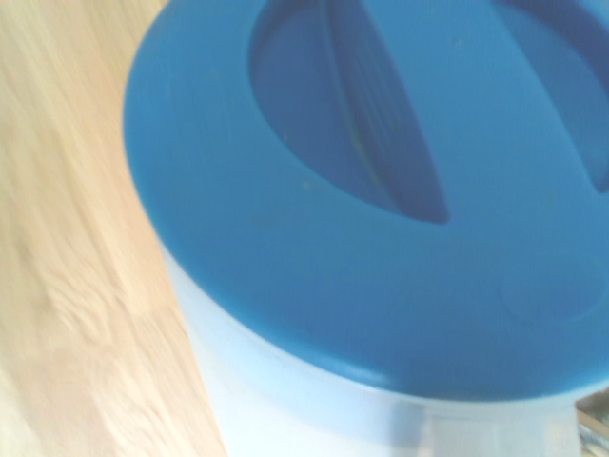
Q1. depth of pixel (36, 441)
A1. About 17.6 inches

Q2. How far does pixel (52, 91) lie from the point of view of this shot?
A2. About 16.1 inches

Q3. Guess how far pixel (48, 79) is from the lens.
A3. About 16.0 inches

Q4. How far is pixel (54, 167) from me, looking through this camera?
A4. About 16.4 inches

